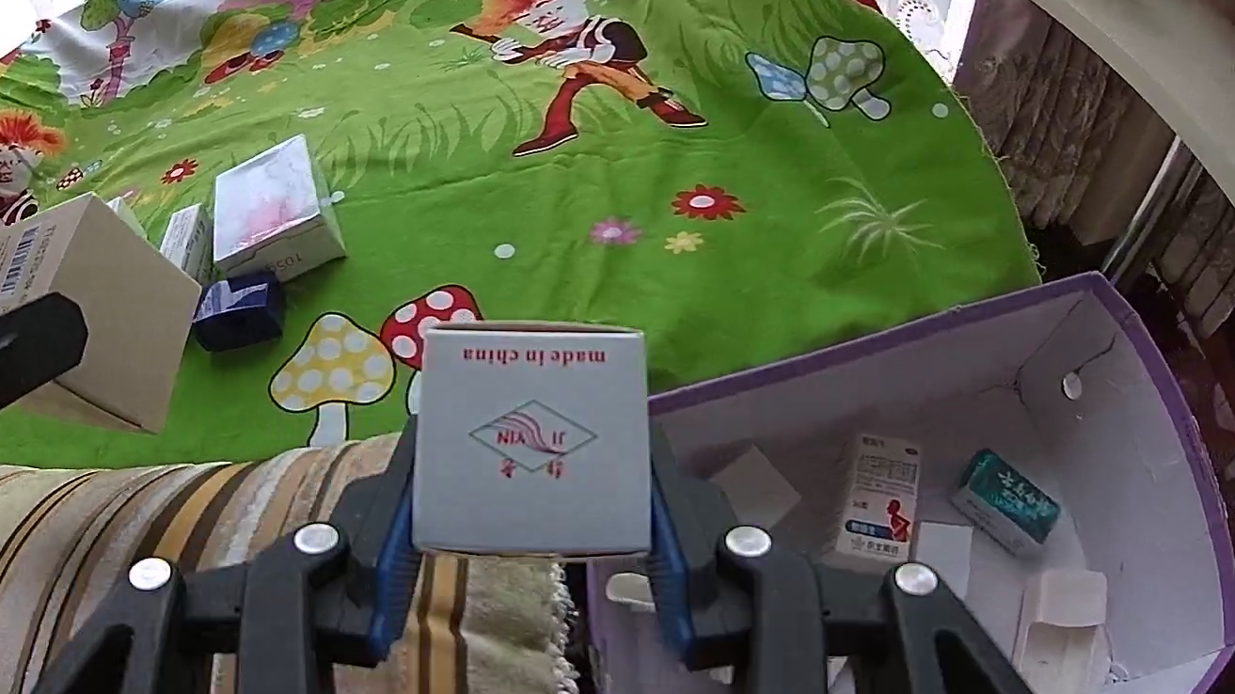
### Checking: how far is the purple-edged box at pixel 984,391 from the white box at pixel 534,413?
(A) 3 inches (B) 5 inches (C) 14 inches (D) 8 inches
(C) 14 inches

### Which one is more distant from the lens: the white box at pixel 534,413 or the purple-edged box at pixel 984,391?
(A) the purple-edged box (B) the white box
(A) the purple-edged box

